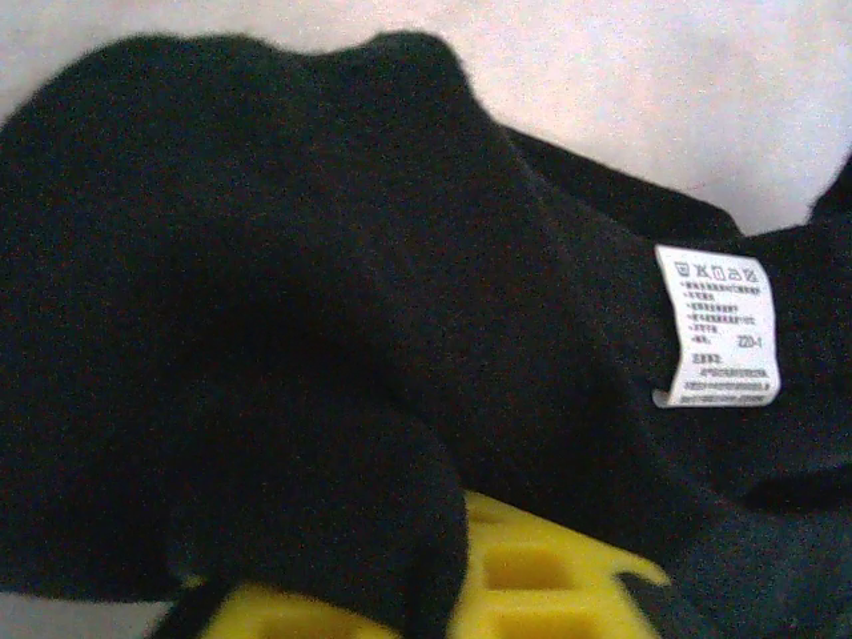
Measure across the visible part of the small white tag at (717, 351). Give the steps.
Real span ≈ 2.5 cm
Edge pixels: (717, 407), (718, 255)
Span in pixels = sqrt((718 - 717)^2 + (407 - 255)^2) = 152 px
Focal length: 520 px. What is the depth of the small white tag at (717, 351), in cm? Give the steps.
Distance = focal length * real span / span in pixels = 520 * 2.5 / 152 = 8.6 cm
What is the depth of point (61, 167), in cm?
5.7
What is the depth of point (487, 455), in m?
0.071
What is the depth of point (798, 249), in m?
0.093
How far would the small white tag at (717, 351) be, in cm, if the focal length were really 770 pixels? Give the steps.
Distance = focal length * real span / span in pixels = 770 * 2.5 / 152 = 12.7 cm
